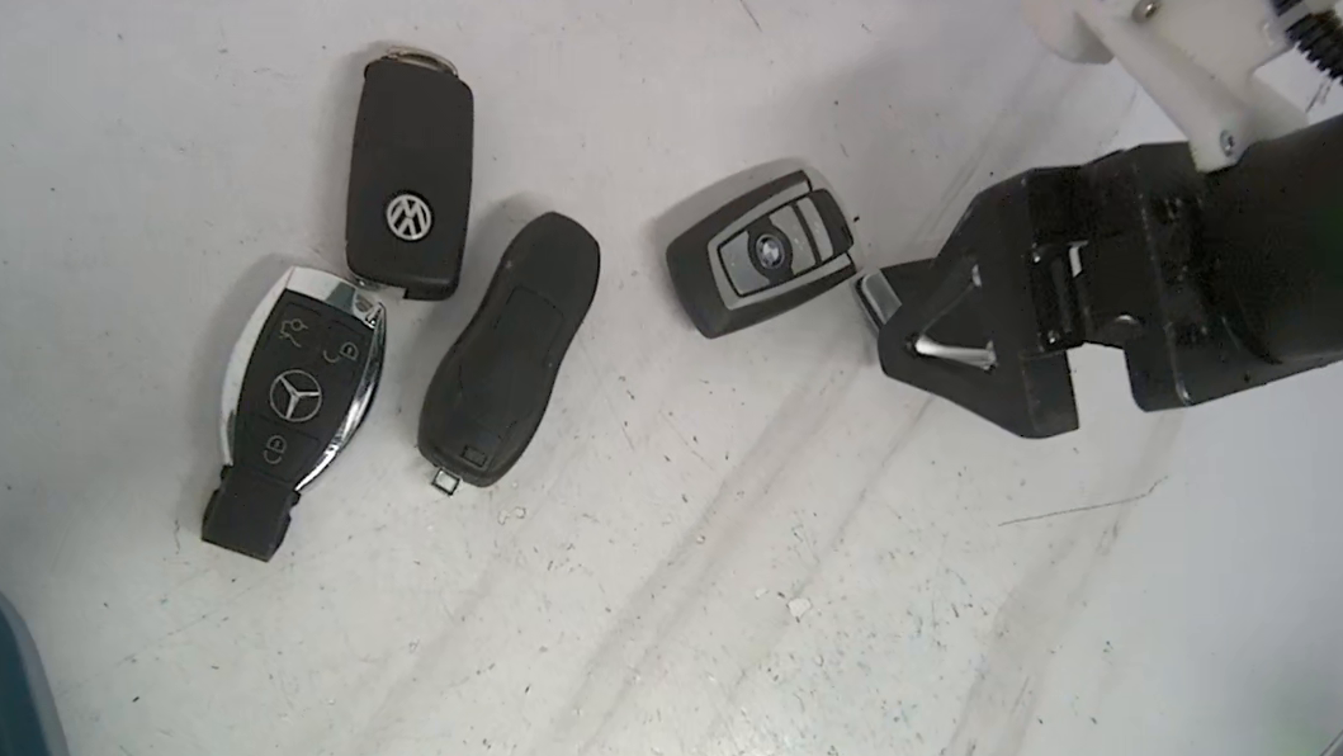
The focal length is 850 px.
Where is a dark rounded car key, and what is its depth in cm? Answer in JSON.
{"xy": [765, 254], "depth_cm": 27.7}
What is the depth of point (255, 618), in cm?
22.4
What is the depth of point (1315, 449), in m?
0.407
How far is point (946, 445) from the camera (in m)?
0.320
